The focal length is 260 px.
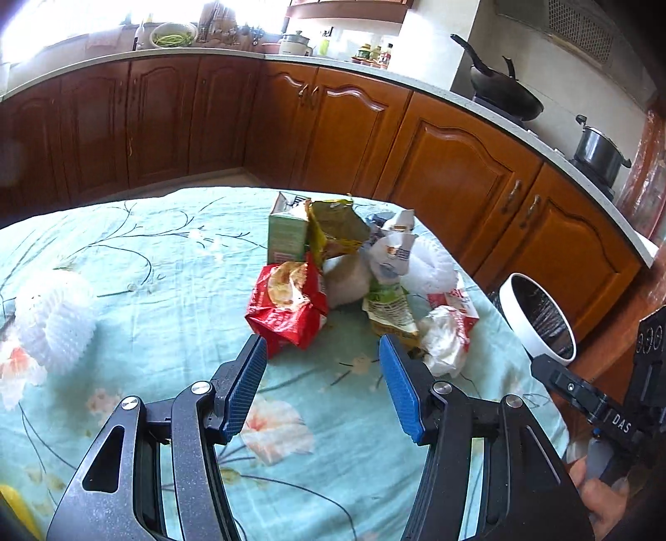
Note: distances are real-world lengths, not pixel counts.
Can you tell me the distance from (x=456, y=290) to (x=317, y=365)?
19.1 centimetres

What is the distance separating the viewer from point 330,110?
86.7cm

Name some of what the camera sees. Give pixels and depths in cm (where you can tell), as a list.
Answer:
- pot [600, 152]
- green carton [287, 233]: 20.1 cm
- yellow wrapper [337, 227]: 21.0 cm
- red snack bag [287, 308]: 19.1 cm
- wok [504, 94]: 52.9 cm
- pale green flowered cloth [167, 266]: 22.5 cm

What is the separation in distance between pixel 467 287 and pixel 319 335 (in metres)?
0.246

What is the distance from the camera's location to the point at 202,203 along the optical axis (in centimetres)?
32.0

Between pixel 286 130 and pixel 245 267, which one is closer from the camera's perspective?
pixel 245 267

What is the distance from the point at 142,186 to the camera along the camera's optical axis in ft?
3.441

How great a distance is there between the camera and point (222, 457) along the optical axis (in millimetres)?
124

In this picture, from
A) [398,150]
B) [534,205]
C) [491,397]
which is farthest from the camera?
[398,150]

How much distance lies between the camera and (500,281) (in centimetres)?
64.4

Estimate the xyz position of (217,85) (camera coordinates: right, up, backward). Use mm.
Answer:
(-515, 942, -957)

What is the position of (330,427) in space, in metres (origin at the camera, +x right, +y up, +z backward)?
(0.007, -0.111, -0.161)

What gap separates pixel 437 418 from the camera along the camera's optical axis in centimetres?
6.4

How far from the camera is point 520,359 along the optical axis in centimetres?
25.2

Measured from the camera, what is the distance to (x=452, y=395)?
68mm

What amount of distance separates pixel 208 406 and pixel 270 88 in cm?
139.5

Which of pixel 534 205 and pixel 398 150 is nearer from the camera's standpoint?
pixel 534 205

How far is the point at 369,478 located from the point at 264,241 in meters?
0.261
